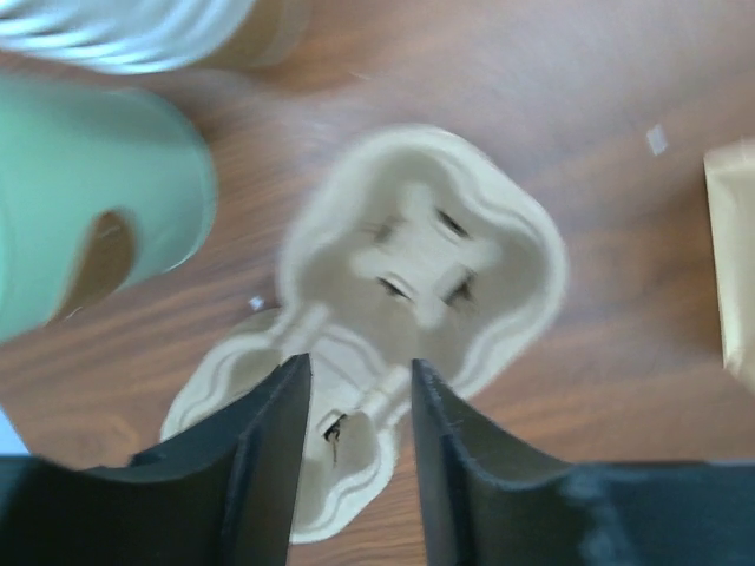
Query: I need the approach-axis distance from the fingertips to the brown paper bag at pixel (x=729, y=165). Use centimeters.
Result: 11.0 cm
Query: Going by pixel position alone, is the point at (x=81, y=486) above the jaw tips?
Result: no
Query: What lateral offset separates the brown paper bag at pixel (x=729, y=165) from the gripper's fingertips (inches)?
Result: 7.0 in to the right
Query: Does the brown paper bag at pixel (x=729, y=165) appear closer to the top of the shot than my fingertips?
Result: yes
